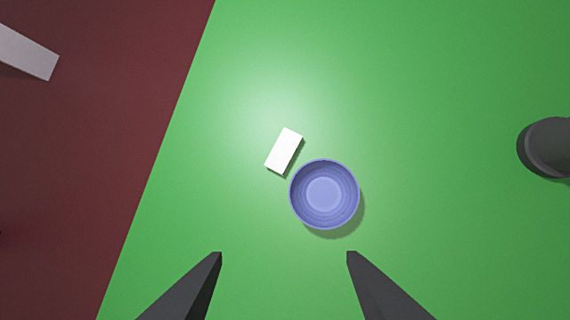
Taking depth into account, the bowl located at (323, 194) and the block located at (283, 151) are 9.8 cm apart.
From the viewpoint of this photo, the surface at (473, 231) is 37.6 cm away.
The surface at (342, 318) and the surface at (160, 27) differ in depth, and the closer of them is the surface at (342, 318).
